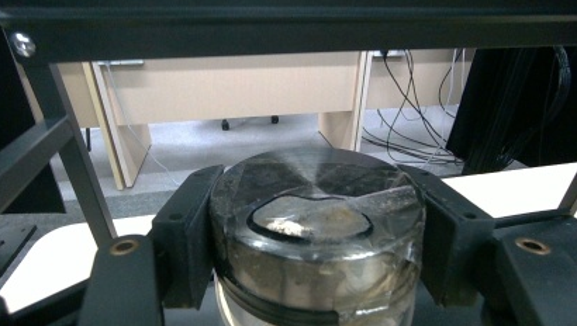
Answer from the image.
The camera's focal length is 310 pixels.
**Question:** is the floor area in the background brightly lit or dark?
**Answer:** it's fairly brightly lit.

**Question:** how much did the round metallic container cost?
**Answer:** i can't tell its price from the photo.

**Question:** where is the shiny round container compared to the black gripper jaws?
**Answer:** between the two jaws

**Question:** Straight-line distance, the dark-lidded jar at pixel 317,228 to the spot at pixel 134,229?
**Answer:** 259 mm

